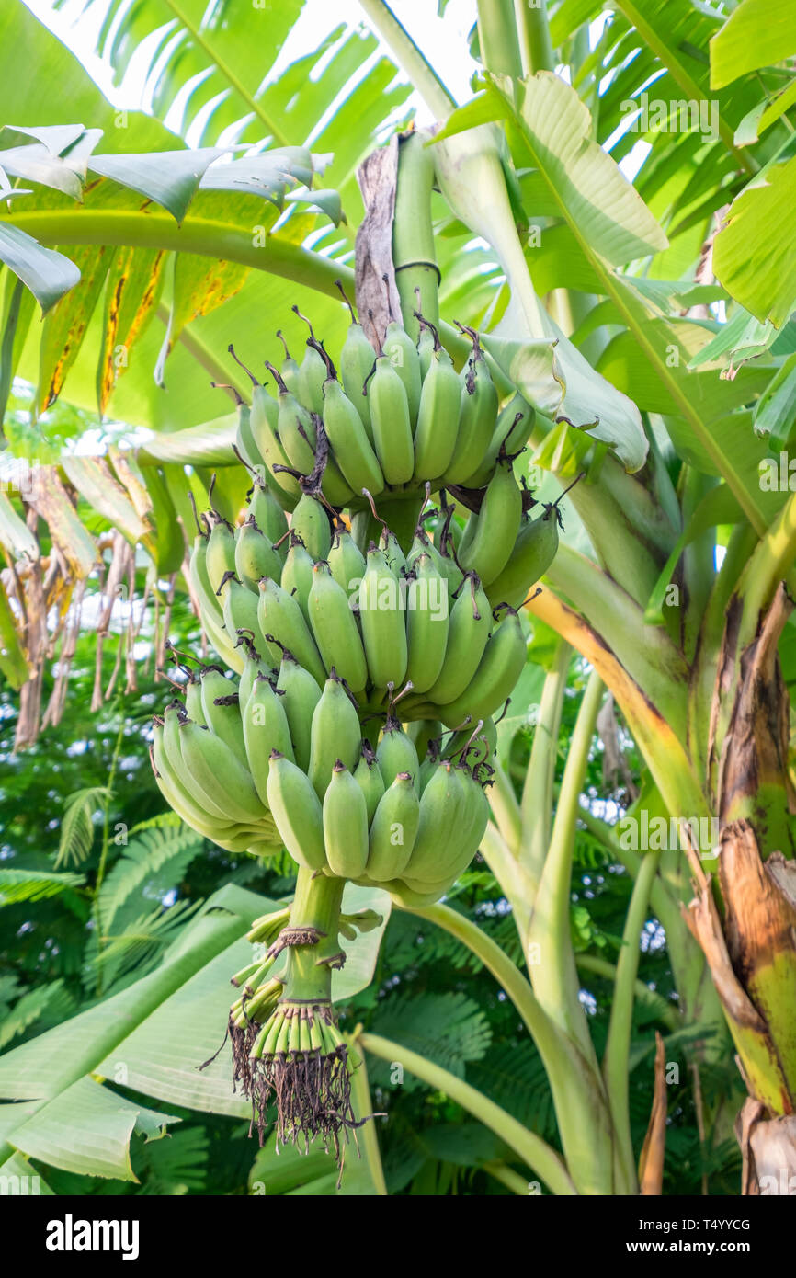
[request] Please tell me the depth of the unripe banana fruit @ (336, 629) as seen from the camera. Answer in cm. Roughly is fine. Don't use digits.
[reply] ninety-eight centimetres
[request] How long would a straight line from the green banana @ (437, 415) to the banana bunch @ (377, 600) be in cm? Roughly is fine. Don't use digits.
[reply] eighteen centimetres
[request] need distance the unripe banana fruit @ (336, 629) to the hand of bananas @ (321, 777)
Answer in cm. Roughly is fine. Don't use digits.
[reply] twelve centimetres
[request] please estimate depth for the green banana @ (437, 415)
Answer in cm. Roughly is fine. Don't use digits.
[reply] one hundred three centimetres
